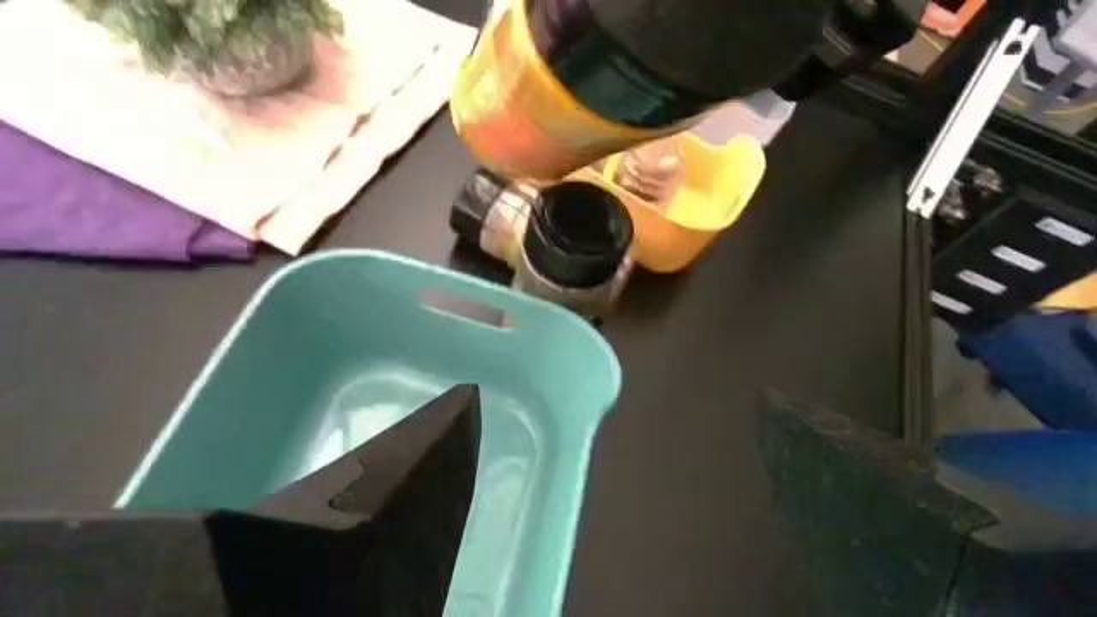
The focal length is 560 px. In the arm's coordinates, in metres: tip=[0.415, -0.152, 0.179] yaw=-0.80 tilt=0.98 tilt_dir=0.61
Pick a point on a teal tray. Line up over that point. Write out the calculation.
Teal tray: at (345, 348)
Spot straight below the gripper: (487, 573)
Offset right in the image ≈ -0.078 m
Offset up in the image ≈ 0.089 m
Image right, in the arm's axes = (cos(yaw), sin(yaw)) = (cos(-0.80), sin(-0.80)) = (0.697, -0.717)
Image up, in the arm's axes = (-sin(yaw), cos(yaw)) = (0.717, 0.697)
Move = offset right × image right + offset up × image up = -0.078 × (0.697, -0.717) + 0.089 × (0.717, 0.697) = (0.009, 0.118) m
Target = tip + move = (0.415, -0.152) + (0.009, 0.118) = (0.424, -0.034) m
Distance to move = √(0.009² + 0.118²) = 0.118 m
Already lined up (within 0.02 m)? 0.118 ≥ 0.02, so no
